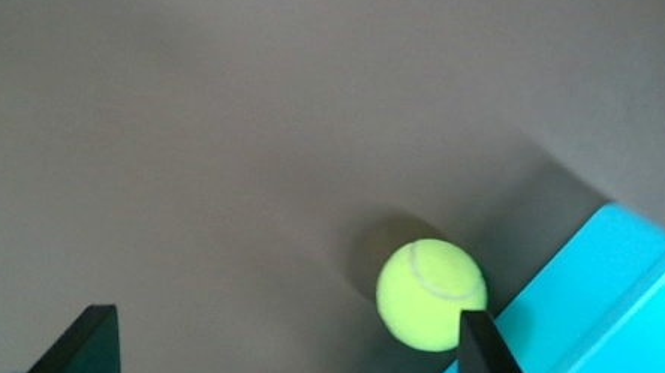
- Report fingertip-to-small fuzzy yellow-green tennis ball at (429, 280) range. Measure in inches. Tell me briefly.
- Roughly 7.4 inches.
